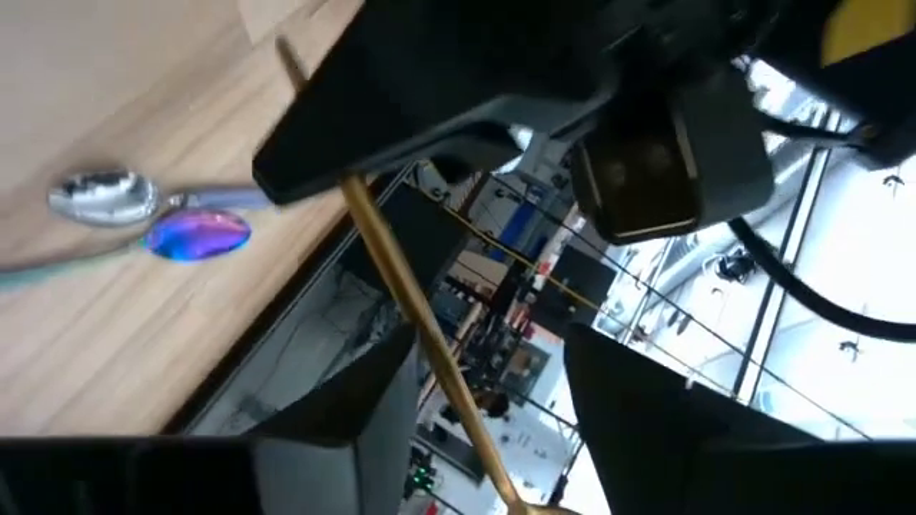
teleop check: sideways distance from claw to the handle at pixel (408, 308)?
The sideways correction needed to align the end effector with the handle at pixel (408, 308) is 2 cm left.

